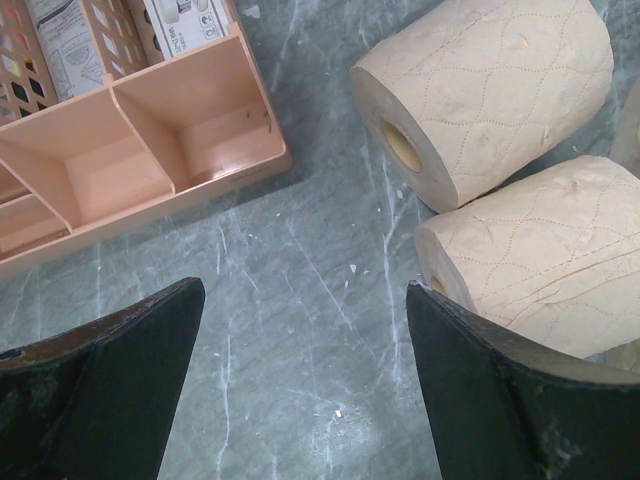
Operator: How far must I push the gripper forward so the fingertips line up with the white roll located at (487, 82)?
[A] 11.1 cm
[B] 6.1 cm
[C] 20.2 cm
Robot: A
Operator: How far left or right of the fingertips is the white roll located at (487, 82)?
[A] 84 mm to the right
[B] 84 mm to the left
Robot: A
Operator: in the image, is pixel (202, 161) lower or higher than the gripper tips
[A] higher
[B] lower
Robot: A
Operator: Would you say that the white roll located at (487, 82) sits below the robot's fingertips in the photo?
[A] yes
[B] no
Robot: B
